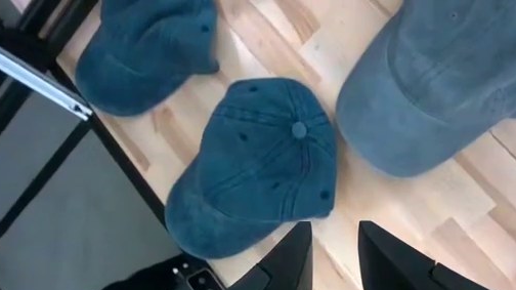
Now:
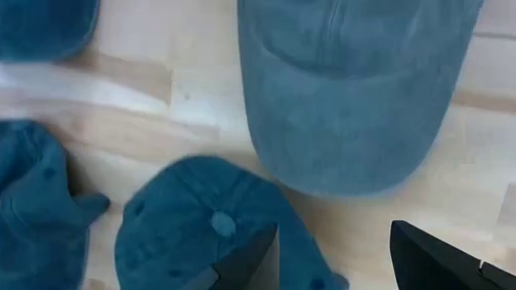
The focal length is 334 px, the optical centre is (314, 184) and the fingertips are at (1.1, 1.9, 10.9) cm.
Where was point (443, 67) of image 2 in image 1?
[463, 135]
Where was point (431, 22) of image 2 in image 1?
[474, 108]
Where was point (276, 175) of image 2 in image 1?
[340, 127]
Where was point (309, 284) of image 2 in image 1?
[320, 191]
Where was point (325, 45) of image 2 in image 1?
[419, 82]
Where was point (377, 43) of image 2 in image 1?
[443, 99]
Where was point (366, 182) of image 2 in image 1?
[386, 163]
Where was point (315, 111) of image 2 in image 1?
[387, 109]
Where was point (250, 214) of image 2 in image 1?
[316, 135]
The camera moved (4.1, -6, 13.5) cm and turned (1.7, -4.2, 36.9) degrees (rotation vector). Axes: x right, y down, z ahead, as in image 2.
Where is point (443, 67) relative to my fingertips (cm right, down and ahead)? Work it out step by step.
In image 1: (463, 135)
Lens distortion: small, but the parallax is too slight for a reliable depth
Depth by eye ~ 20.0 cm
Right of the camera = (x - centre x) * depth / focal length = (443 - 314) * 20.0 / 334 = 7.7 cm
Down from the camera = (y - centre y) * depth / focal length = (67 - 184) * 20.0 / 334 = -7.0 cm
Offset = (right, down, depth) - fingertips = (7.7, -7.0, 20.0) - (1.1, 1.9, 10.9) = (6.6, -8.9, 9.1) cm
Would closing now pinch that exact spot? no
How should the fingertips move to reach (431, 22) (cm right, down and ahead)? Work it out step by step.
In image 1: (474, 108)
Lens distortion: small
With the camera's turn undone = (474, 108) rotated by (-1.7, 4.2, -36.9) degrees = (424, 26)
Parallax in x = 424 - 431 = -7 px, too small to triangulate
Depth by eye ~ 17.8 cm
Right of the camera = (x - centre x) * depth / focal length = (431 - 314) * 17.8 / 334 = 6.2 cm
Down from the camera = (y - centre y) * depth / focal length = (22 - 184) * 17.8 / 334 = -8.6 cm
Offset = (right, down, depth) - fingertips = (6.2, -8.6, 17.8) - (1.1, 1.9, 10.9) = (5.1, -10.5, 6.9) cm
Would closing now pinch that exact spot? no
